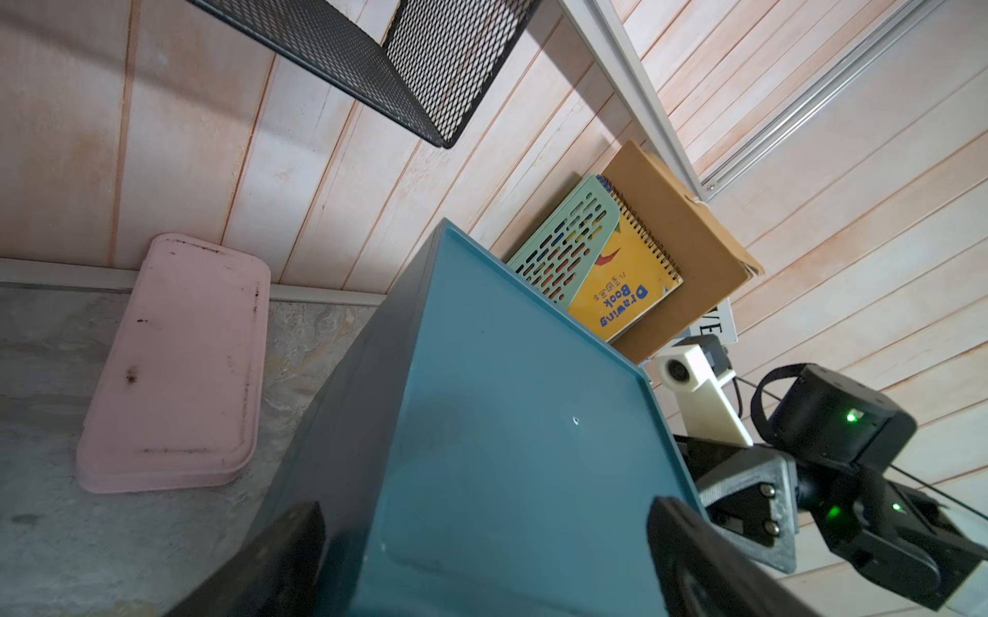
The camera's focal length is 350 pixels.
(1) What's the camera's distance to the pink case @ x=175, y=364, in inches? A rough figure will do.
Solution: The pink case @ x=175, y=364 sits about 10 in away.
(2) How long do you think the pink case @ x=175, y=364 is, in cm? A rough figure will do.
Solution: About 20 cm.
